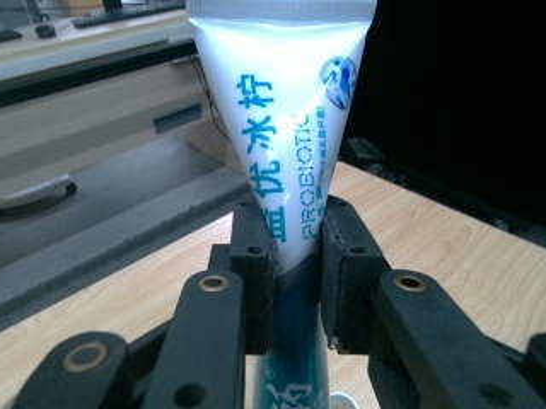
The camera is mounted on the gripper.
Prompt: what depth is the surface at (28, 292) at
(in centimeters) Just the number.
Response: 120.7

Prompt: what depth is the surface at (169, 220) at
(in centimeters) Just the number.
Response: 147.0

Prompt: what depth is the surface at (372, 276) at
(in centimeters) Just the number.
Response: 7.9

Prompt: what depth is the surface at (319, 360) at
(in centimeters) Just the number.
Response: 9.7

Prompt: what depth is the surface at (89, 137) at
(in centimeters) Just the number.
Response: 122.6

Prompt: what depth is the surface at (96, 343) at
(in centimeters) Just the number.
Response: 5.9

